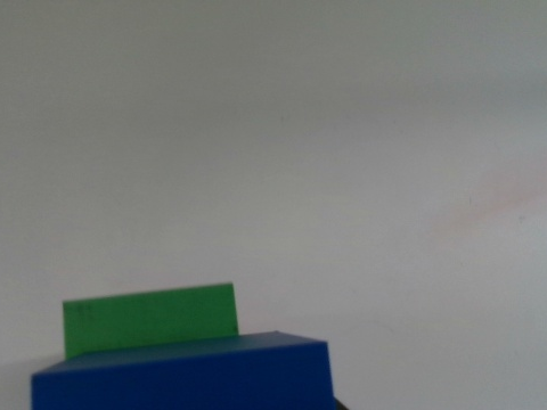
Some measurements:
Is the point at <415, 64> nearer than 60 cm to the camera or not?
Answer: yes
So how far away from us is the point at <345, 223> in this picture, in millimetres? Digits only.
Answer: 246
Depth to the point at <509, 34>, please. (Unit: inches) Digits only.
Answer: 10.1
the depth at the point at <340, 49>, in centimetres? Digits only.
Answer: 25.5
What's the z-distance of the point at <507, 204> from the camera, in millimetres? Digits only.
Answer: 247
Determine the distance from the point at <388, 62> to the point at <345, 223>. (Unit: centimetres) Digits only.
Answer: 8.2
